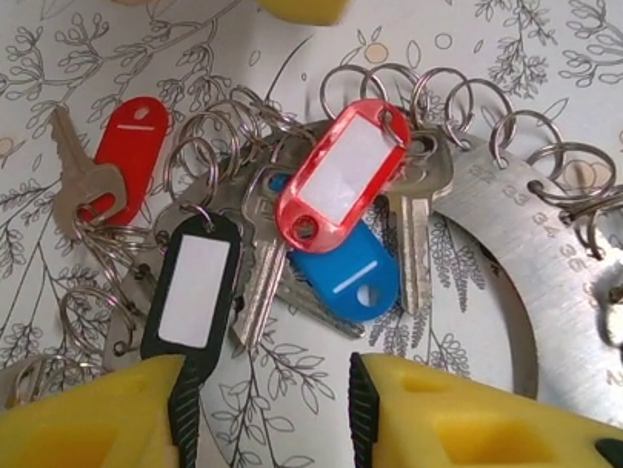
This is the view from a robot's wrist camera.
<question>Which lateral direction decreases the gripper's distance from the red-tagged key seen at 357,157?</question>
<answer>right</answer>
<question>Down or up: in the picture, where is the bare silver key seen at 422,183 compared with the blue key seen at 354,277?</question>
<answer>up</answer>
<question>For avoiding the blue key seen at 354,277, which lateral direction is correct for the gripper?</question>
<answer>left</answer>
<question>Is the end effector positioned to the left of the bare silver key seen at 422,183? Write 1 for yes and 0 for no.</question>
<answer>1</answer>
